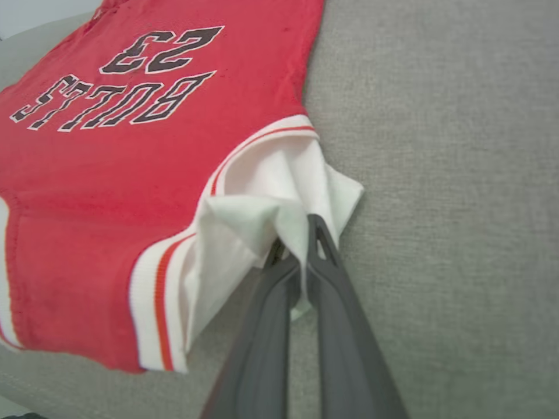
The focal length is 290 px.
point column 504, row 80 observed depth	15.9 cm
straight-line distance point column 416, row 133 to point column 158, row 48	24.0 cm
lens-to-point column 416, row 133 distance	15.8 cm
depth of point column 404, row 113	16.6 cm
